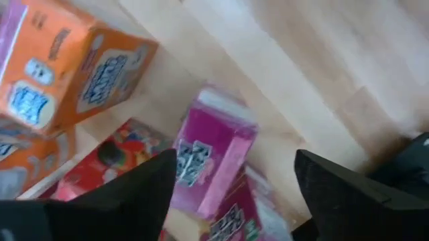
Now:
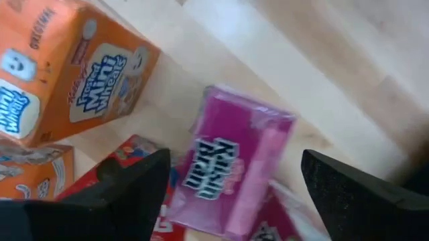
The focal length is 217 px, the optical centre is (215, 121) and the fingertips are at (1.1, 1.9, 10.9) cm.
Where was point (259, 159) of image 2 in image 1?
[227, 160]
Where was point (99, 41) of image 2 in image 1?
[105, 49]
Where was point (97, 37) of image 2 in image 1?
[103, 45]
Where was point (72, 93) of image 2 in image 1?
[80, 91]
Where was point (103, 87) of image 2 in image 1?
[106, 82]
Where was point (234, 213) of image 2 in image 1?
[205, 198]
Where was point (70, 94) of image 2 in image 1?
[78, 92]
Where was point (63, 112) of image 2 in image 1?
[72, 106]
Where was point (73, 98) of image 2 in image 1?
[81, 95]
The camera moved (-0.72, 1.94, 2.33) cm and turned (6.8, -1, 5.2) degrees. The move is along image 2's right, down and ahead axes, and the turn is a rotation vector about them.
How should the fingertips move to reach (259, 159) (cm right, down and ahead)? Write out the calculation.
Same point in image 1: (227, 160)
Lens distortion: small
With the camera's turn undone = (227, 160) rotated by (-6.8, 1, -5.2) degrees = (236, 186)
Parallax in y = 186 - 159 = 27 px
Pixels from centre = 186 - 121 = 65 px
Depth = (focal length * move down - pixels from centre * move ahead) / parallax = (217 * 1.94 - 65 * 2.33) / 27 = (420.98 - 151.45) / 27 = 269.53 / 27 = 10.0 cm
Right of the camera = (x - centre x) * depth / focal length = (259 - 215) * 10.0 / 217 = 2.0 cm
Down from the camera = (y - centre y) * depth / focal length = (159 - 121) * 10.0 / 217 = 1.8 cm
Offset = (right, down, depth) - fingertips = (2.0, 1.8, 10.0) - (1.1, 1.9, 10.9) = (0.9, -0.1, -0.9) cm
Between the fingers? yes
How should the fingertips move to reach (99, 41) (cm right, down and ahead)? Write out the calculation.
Same point in image 1: (105, 49)
Lens distortion: small
With the camera's turn undone = (105, 49) rotated by (-6.8, 1, -5.2) degrees = (108, 87)
Parallax in y = 87 - 41 = 46 px
Pixels from centre = 87 - 121 = -34 px
Depth = (focal length * move down - pixels from centre * move ahead) / parallax = (217 * 1.94 - (-34) * 2.33) / 46 = (420.98 - (-79.22)) / 46 = 500.2 / 46 = 10.9 cm
Right of the camera = (x - centre x) * depth / focal length = (99 - 215) * 10.9 / 217 = -5.8 cm
Down from the camera = (y - centre y) * depth / focal length = (41 - 121) * 10.9 / 217 = -4.0 cm
Offset = (right, down, depth) - fingertips = (-5.8, -4.0, 10.9) - (1.1, 1.9, 10.9) = (-6.9, -5.9, 0.0) cm
Between the fingers? no
